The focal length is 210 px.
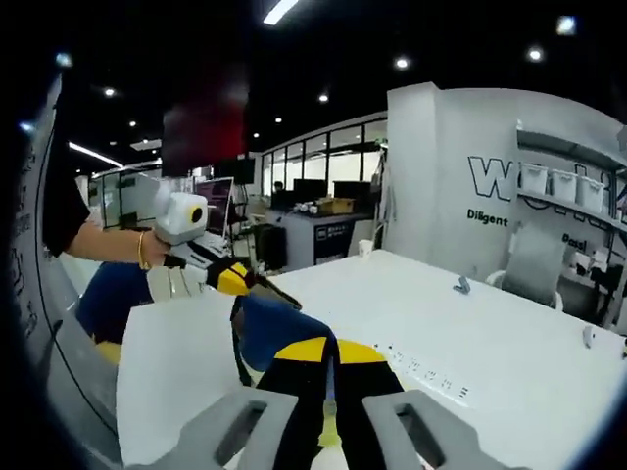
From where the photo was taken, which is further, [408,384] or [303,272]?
[303,272]

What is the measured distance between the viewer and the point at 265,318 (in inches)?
5.37

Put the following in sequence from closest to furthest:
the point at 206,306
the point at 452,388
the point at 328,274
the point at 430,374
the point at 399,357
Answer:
the point at 452,388
the point at 430,374
the point at 399,357
the point at 206,306
the point at 328,274

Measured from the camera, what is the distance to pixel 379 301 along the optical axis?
1.587 feet

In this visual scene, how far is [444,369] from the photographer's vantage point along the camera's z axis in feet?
0.886

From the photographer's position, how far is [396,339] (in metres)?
0.359

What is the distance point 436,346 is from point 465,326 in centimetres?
10.8

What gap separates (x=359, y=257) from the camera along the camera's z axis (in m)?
0.731

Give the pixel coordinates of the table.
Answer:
(490, 352)

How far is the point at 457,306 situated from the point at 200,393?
58.0 cm

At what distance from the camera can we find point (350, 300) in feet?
1.617

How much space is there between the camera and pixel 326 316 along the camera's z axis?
43.4 cm

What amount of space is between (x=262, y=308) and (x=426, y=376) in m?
0.307

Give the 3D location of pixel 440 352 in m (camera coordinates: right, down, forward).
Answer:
(0.223, 0.205, 0.311)

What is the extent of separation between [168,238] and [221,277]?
0.306 ft

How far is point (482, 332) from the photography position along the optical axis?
13.06 inches

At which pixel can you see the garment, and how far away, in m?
(274, 328), 0.134 m

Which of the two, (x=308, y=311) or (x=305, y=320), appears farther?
(x=308, y=311)

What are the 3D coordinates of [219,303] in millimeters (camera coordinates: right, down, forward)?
(-259, 148, 463)
